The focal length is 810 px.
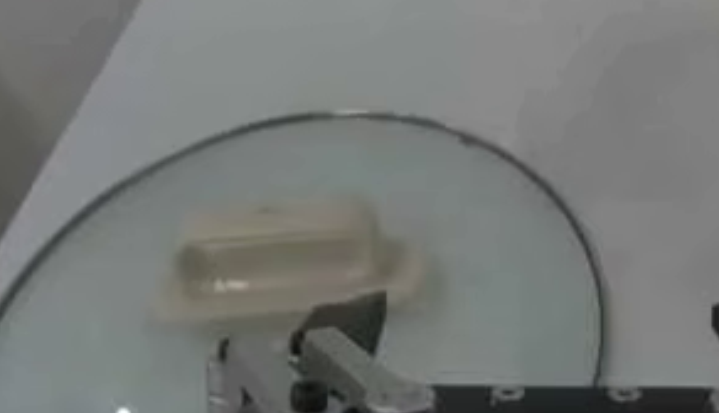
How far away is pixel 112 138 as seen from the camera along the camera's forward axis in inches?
19.53

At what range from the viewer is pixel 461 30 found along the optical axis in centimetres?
52.7

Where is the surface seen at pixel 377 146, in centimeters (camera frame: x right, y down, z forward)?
(1.1, -3.4, 45.5)

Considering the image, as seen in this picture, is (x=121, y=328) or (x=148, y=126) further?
(x=148, y=126)

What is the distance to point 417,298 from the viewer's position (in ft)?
1.238

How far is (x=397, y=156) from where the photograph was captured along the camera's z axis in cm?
44.6

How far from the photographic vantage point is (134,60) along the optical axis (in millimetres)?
553

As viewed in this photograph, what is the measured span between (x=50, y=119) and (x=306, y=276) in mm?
535

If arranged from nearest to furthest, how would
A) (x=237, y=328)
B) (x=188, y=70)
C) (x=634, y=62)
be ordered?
1. (x=237, y=328)
2. (x=634, y=62)
3. (x=188, y=70)

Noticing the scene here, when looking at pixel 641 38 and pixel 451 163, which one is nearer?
pixel 451 163

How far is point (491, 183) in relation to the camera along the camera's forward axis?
1.383 feet

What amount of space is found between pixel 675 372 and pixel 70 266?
286mm

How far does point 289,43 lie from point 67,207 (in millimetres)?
172

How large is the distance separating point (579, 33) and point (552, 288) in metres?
0.212

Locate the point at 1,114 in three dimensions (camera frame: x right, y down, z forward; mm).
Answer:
(-325, -88, 811)

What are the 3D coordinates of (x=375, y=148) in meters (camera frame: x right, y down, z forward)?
(0.010, -0.032, 0.454)

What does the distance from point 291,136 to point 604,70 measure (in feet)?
0.631

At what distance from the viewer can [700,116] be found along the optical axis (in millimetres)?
437

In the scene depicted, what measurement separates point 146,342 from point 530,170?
0.200 m

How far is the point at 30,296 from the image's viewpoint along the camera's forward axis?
1.355 feet

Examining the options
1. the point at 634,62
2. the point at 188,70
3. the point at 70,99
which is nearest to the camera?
the point at 634,62

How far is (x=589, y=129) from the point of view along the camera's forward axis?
445 millimetres

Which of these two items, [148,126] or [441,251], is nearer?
[441,251]
